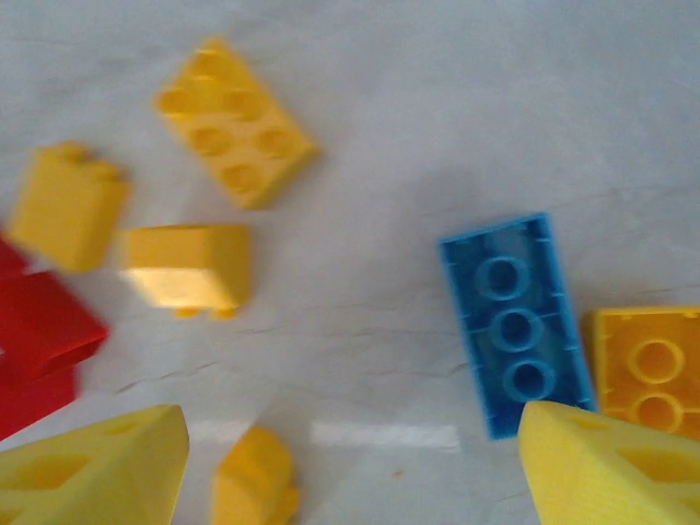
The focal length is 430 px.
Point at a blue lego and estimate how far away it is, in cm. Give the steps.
Location: (501, 267)
Opposite edges: (464, 340), (571, 312)
Apparent size = sqrt((571 - 464)**2 + (340 - 312)**2) = 111 px
Real size ~ 3.0 cm
Distance from the camera = focal length * real size / apparent size = 430 * 3.0 / 111 = 11.6 cm
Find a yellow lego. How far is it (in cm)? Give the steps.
Location: (217, 106)
Opposite edges: (199, 155), (270, 94)
Apparent size = sqrt((270 - 199)**2 + (155 - 94)**2) = 94 px
Real size ~ 2.9 cm
Distance from the camera = focal length * real size / apparent size = 430 * 2.9 / 94 = 13.3 cm
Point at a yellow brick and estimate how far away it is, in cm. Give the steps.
Location: (188, 268)
Opposite edges: (123, 272), (251, 272)
Apparent size = 251 - 123 = 128 px
Real size ~ 4.2 cm
Distance from the camera = focal length * real size / apparent size = 430 * 4.2 / 128 = 14.1 cm
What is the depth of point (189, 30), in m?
0.154
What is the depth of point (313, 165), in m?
0.152
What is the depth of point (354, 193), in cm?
15.0
